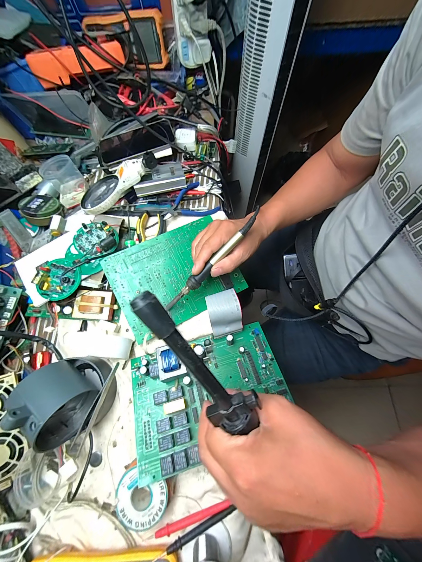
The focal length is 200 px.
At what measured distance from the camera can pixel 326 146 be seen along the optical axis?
14.43 inches

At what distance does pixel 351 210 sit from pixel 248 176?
587 mm

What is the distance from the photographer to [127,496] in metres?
0.262

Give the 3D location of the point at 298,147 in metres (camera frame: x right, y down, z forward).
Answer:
(0.547, -0.835, 1.263)

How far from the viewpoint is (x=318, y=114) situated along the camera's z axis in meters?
1.096

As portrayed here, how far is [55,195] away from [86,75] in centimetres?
25.0

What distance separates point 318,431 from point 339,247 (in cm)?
27.8

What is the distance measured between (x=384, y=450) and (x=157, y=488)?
0.886 feet

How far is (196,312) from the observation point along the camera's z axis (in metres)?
0.359

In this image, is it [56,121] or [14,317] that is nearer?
[14,317]

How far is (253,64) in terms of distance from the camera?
1.761ft

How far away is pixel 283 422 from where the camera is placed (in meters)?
0.167

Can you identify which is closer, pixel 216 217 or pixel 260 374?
pixel 260 374

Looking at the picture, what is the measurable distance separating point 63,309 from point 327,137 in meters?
1.535

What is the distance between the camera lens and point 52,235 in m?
0.385

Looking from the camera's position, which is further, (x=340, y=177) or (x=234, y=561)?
(x=340, y=177)

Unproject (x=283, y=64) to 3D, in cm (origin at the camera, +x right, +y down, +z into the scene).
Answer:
(17.5, -52.5, 48.9)

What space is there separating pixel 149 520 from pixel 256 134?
3.042 ft

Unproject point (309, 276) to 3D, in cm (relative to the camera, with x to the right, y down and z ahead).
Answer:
(18.3, -0.8, 37.6)

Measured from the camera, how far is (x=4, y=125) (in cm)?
41.8

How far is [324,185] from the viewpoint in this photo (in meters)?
0.364

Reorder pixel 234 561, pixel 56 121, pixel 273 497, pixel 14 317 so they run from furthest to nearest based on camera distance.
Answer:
pixel 56 121
pixel 14 317
pixel 234 561
pixel 273 497

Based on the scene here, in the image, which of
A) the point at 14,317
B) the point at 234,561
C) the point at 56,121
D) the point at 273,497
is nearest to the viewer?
the point at 273,497
